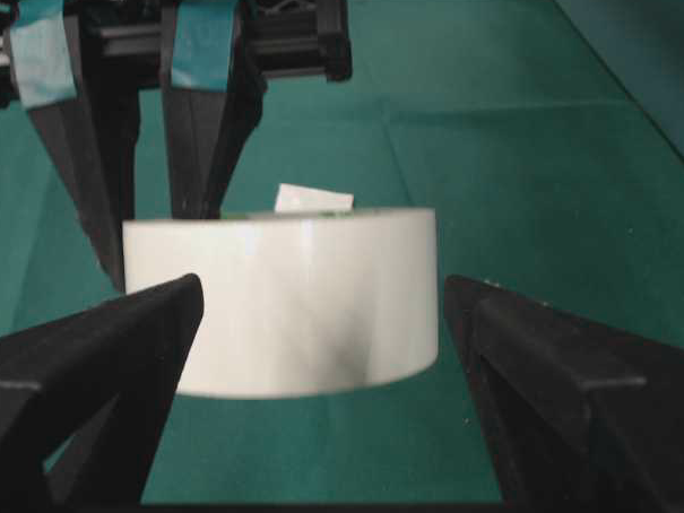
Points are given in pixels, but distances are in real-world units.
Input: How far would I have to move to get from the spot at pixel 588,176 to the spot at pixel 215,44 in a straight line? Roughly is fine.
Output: About 40 cm.
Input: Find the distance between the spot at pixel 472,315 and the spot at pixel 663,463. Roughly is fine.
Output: It comes to 6 cm.
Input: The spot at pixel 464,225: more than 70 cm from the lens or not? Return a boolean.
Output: False
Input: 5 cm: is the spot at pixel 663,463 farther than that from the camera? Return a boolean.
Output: True
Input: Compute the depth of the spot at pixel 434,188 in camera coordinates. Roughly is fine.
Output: It's roughly 53 cm from the lens.
